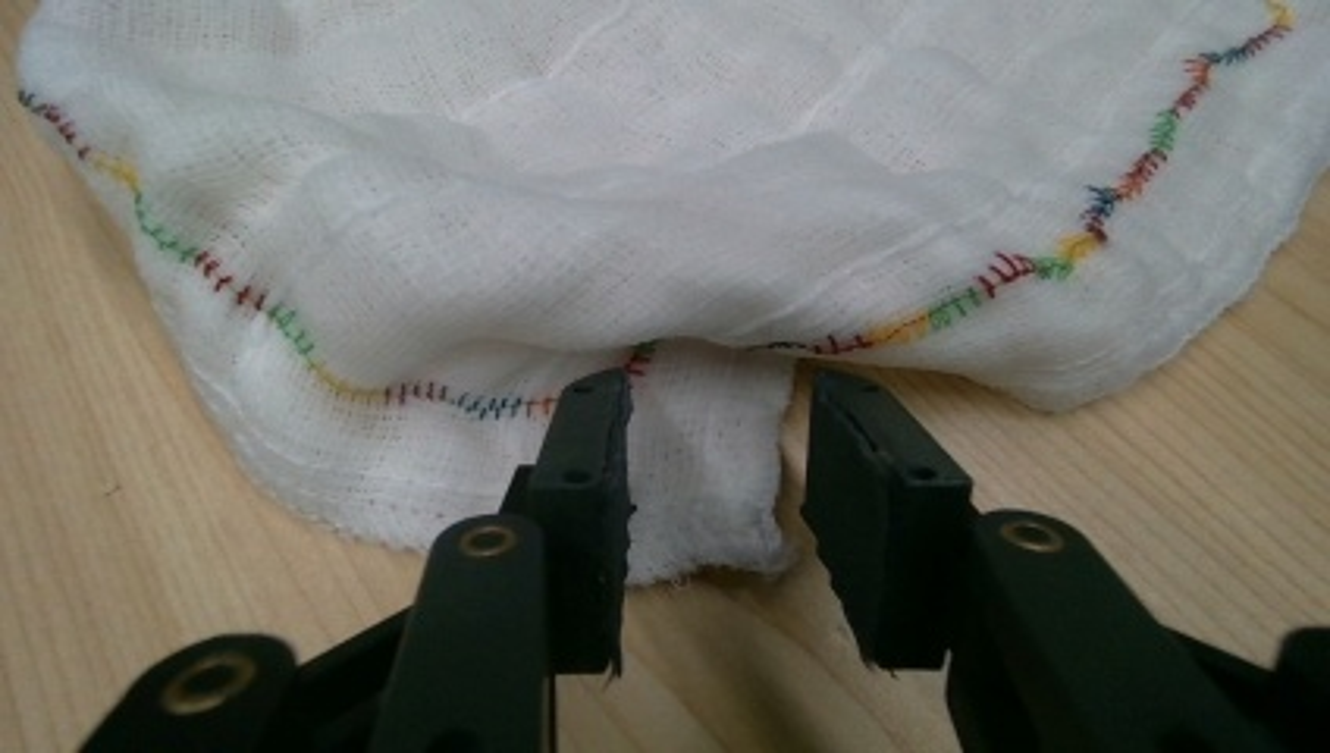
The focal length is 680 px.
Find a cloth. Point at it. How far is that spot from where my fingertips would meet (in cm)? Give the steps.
Where the fingertips would meet: at (717, 416), depth ≈ 11.2 cm
Cloth: at (462, 202), depth ≈ 8.6 cm
Forward = object depth - fingertip depth = 8.6 - 11.2 = -2.6 cm
Right of the fingertips ≈ -3.4 cm
Down from the fingertips ≈ -2.8 cm
Straight-line distance = √(forward² + right² + down²) = √((-2.6)² + (-3.4)² + (-2.8)²) = 5.1 cm
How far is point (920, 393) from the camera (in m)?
0.120
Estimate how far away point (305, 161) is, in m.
0.090
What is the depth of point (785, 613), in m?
0.105
